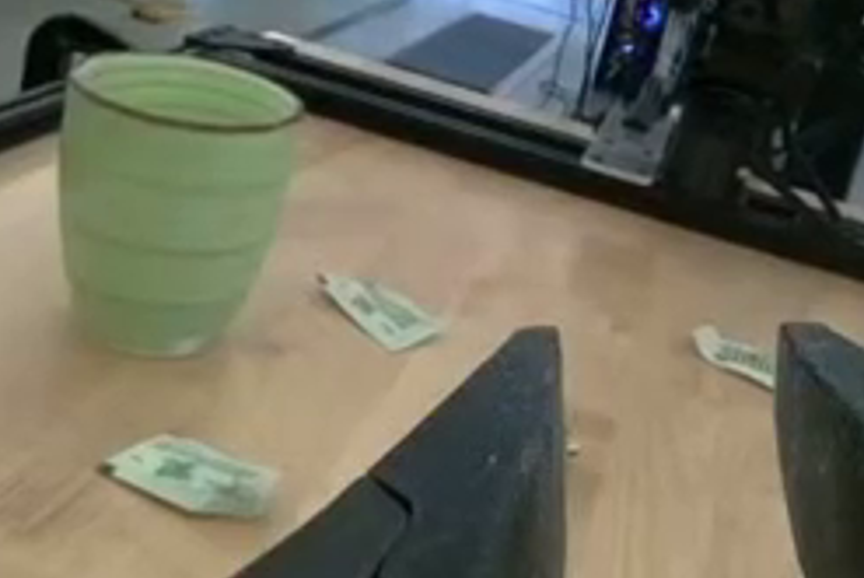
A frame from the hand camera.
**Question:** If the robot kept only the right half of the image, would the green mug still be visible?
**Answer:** No.

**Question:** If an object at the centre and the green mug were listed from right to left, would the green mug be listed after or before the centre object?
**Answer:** After.

